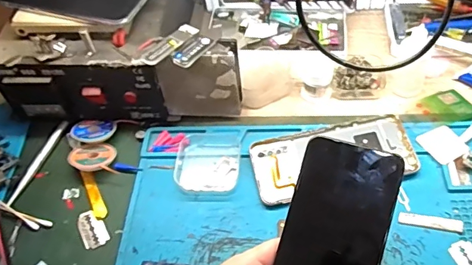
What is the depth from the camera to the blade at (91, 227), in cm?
42.9
